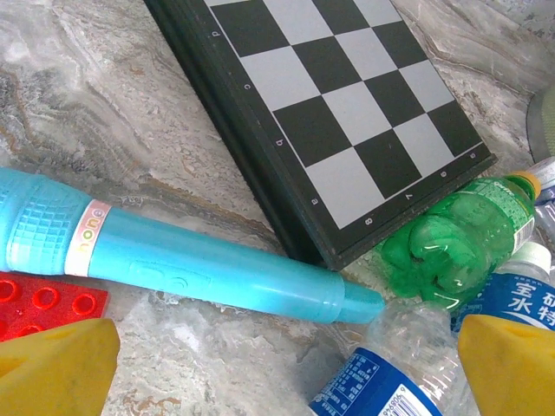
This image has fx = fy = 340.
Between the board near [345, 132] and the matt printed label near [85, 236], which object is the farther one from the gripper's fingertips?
the board

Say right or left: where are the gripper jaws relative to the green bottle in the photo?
left

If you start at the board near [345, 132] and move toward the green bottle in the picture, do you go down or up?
down

